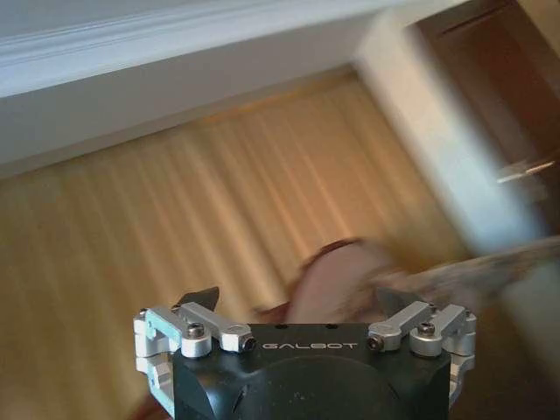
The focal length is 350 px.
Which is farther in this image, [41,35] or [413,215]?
[413,215]

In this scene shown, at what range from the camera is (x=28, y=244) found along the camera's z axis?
150.1 centimetres

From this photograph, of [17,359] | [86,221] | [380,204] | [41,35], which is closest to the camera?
[41,35]

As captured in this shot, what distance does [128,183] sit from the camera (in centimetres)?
171.1

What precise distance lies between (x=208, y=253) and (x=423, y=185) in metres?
1.288

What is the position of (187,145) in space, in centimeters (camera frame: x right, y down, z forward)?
(-50.6, -36.2, 184.4)

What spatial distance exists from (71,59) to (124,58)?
0.548 feet

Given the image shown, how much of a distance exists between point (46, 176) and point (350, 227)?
1547mm

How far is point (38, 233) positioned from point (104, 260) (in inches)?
11.94

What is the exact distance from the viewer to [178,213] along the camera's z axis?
67.69 inches

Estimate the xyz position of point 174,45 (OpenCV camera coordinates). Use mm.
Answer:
(-394, -613, 1255)

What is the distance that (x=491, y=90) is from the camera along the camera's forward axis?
1514mm

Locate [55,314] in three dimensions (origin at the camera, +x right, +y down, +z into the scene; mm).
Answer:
(-964, 431, 1451)

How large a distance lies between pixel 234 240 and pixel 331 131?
880mm

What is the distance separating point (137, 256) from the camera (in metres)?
1.608

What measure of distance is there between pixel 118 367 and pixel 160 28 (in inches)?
53.85

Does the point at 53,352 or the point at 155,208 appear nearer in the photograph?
the point at 53,352

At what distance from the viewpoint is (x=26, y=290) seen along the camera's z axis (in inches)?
56.91

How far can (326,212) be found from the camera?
75.36 inches

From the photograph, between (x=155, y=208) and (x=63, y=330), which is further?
(x=155, y=208)

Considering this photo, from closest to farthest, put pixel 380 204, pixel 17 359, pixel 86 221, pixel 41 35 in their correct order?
pixel 41 35, pixel 17 359, pixel 86 221, pixel 380 204

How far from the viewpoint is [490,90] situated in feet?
4.966

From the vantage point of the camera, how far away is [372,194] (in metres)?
1.987
